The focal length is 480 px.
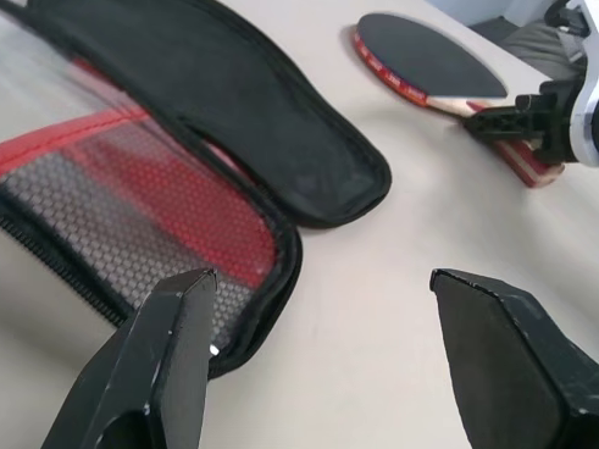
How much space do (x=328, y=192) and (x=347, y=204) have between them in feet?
0.043

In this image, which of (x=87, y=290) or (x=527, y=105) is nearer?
(x=87, y=290)

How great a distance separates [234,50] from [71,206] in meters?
0.236

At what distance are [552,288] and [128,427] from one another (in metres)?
0.317

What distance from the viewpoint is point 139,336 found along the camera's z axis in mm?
69

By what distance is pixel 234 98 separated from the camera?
318 millimetres

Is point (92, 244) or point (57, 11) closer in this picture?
point (92, 244)

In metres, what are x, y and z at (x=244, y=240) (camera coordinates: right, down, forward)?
(-0.025, 0.008, 0.219)

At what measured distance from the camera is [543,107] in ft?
1.175

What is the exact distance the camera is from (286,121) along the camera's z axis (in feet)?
1.058

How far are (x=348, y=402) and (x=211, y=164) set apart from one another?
12.7 cm

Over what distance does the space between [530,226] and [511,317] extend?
1.046 ft

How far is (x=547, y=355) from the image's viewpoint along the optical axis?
6.7cm

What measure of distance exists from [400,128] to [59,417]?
0.370m

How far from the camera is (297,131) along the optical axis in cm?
31.9

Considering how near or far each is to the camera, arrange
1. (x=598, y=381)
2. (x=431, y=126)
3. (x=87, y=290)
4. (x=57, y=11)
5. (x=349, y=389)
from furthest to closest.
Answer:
(x=431, y=126) > (x=57, y=11) > (x=349, y=389) > (x=87, y=290) > (x=598, y=381)

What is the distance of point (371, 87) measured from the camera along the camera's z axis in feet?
1.422

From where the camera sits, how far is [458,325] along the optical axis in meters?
0.093

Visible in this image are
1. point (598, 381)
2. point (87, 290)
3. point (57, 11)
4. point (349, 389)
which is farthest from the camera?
point (57, 11)

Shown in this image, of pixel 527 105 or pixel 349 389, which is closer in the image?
pixel 349 389

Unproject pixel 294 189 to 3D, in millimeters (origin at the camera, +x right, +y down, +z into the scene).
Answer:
(-3, -19, 274)

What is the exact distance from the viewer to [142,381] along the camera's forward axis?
2.43 inches

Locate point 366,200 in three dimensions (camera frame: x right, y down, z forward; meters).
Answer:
(0.041, -0.014, 0.294)
